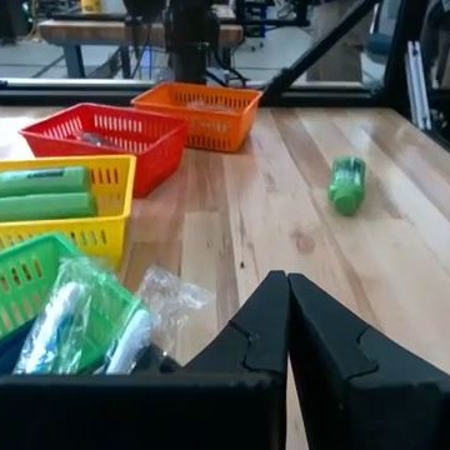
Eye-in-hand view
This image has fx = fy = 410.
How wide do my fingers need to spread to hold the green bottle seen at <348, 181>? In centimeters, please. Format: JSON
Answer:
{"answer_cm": 4}
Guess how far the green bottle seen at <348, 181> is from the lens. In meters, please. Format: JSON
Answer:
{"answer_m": 0.48}
